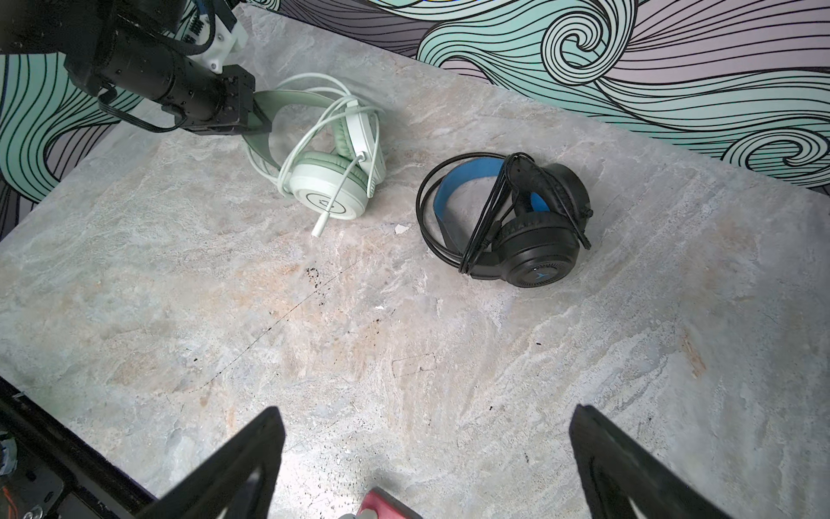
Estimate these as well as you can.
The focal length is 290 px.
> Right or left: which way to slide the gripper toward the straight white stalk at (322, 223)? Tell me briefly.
That's left.
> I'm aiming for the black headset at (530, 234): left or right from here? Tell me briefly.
Looks like right.
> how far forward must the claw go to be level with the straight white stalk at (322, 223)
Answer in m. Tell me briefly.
About 0.302m along the axis.
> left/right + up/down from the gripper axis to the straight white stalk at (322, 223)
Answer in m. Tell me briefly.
It's 0.134m to the left and 0.051m down.
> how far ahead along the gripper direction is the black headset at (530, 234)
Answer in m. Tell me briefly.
It's 0.234m.
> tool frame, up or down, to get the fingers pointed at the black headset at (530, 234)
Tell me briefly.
You'd move down.
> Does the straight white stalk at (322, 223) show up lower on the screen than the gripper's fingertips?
No.
